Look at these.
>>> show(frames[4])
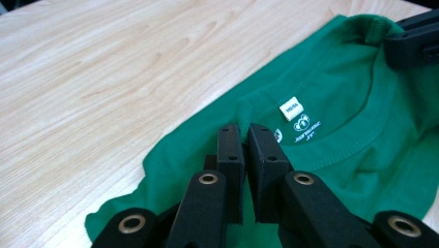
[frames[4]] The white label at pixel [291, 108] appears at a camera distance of 0.148 m.
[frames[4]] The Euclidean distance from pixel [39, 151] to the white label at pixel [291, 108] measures 0.215 m.
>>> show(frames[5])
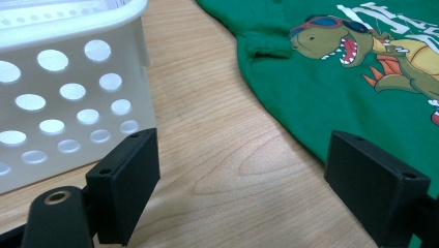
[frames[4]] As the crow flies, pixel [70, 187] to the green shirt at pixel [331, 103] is 0.209 m.
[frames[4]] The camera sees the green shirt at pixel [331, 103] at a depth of 0.160 m.
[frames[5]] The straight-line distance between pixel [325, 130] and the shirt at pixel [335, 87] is 0.051 m.
